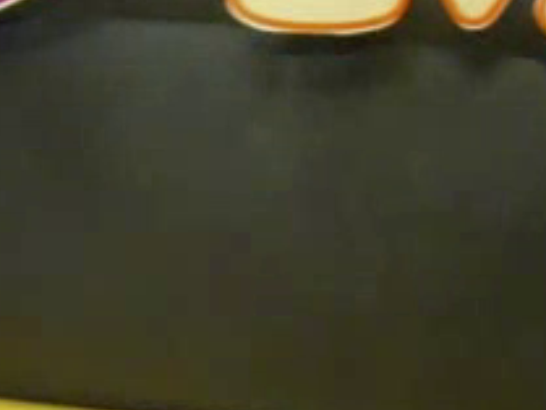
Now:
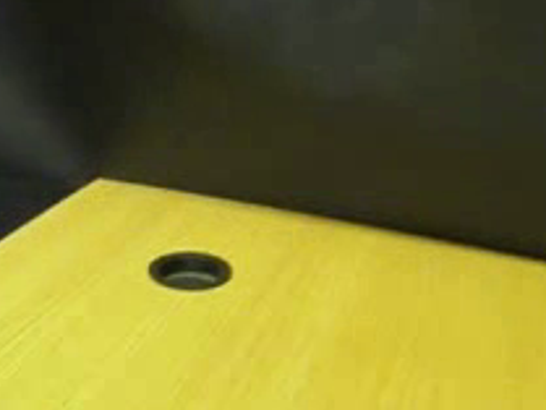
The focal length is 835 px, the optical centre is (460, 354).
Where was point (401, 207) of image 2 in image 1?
[70, 381]
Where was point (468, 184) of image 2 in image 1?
[122, 352]
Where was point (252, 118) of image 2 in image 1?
out of view
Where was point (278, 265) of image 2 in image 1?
out of view
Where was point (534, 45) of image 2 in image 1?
[145, 212]
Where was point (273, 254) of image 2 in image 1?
out of view
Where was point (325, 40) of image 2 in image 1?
out of view
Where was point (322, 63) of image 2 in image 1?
out of view
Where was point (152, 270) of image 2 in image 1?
out of view
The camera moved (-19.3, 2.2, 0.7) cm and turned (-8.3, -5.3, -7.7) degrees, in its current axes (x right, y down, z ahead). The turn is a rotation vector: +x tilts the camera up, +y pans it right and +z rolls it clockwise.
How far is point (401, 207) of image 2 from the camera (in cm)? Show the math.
Same point in image 1: (70, 381)
Lens distortion: too large to triangulate
Estimated depth ~ 60.2 cm
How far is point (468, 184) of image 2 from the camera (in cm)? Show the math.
Same point in image 1: (122, 352)
Lens distortion: too large to triangulate
Estimated depth ~ 58.8 cm
